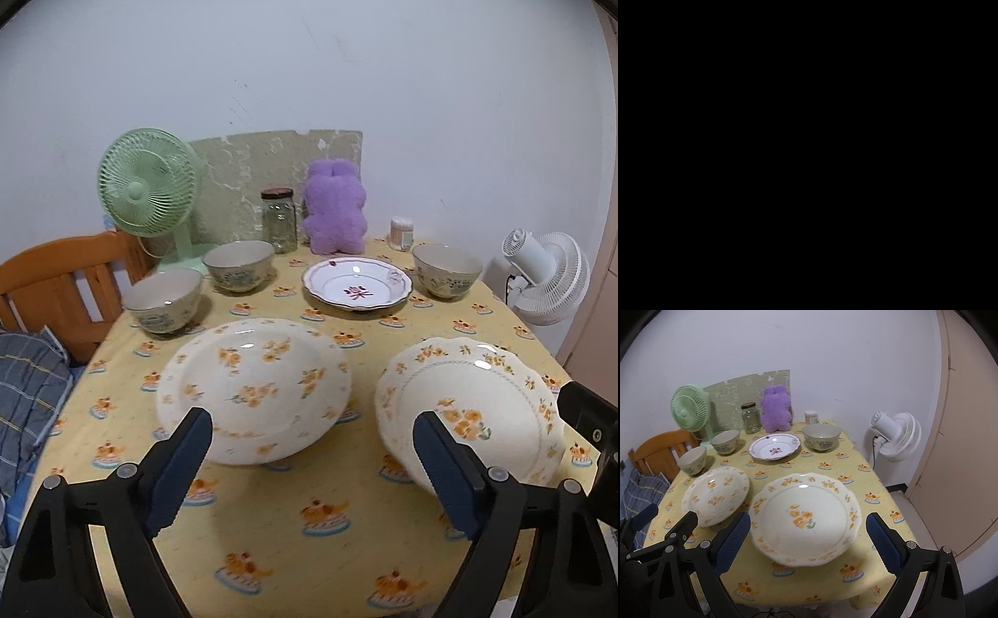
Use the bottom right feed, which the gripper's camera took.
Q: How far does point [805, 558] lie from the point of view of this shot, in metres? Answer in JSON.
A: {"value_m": 0.202}
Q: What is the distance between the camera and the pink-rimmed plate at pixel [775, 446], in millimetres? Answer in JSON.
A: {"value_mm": 508}
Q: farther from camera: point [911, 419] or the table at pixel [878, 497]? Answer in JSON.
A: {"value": "point [911, 419]"}
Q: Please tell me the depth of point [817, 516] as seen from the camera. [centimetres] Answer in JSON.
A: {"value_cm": 28.1}
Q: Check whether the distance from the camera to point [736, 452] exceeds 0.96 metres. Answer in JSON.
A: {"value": false}
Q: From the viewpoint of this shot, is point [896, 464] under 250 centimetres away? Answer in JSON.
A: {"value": true}
